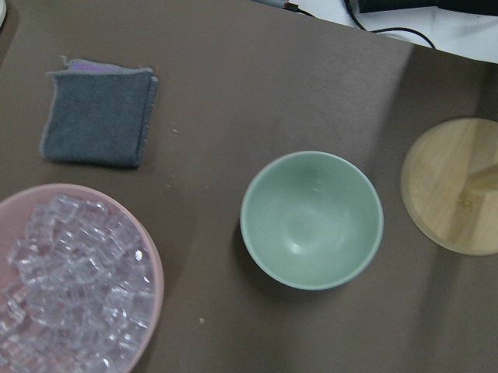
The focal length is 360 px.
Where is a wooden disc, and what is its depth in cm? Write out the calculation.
Position in the image: (456, 186)
Edges: (449, 120), (449, 249)
Size in pixels = 249 - 120 = 129 px
Real size ≈ 14.1 cm
Distance from the camera = focal length * real size / size in pixels = 360 * 14.1 / 129 = 39.3 cm
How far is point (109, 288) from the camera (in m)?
0.35
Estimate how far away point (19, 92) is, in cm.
46.1
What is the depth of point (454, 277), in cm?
37.7
